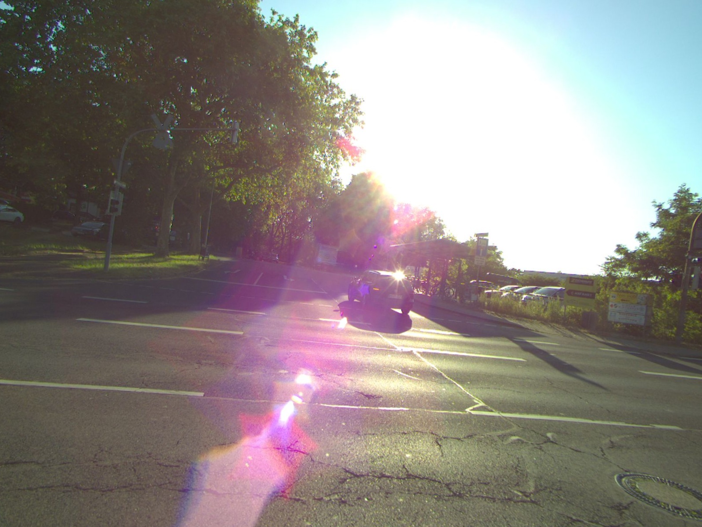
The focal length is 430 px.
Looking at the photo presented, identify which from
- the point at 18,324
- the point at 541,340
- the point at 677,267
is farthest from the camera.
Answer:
the point at 677,267

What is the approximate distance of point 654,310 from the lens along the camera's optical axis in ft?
62.5

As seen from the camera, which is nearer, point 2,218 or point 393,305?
point 393,305

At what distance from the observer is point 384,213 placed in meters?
55.6

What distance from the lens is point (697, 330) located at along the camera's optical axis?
1890 cm

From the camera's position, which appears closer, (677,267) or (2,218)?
(677,267)

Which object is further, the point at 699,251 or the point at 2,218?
the point at 2,218

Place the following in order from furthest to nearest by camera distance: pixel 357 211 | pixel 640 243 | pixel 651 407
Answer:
1. pixel 357 211
2. pixel 640 243
3. pixel 651 407

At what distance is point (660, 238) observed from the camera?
72.8 feet

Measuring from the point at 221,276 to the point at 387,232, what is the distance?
35.6m

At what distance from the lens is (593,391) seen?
716cm

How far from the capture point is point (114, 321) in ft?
26.9

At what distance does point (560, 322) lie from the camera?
65.1 feet

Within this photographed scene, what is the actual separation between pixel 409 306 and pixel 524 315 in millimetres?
8217

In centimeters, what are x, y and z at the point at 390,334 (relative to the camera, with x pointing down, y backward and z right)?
(171, -1084, 100)

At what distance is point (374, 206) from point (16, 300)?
51580 millimetres

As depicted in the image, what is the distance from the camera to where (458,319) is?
16808mm

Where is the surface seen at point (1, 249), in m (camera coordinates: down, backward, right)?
(-0.58, -18.98, -15.02)

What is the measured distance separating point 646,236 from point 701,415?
1962cm

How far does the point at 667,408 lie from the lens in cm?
653

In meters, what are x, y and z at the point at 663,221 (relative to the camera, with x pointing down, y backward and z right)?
(-2.17, -23.20, 16.97)

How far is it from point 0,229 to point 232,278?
20109 millimetres

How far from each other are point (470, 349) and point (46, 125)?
21.6 metres
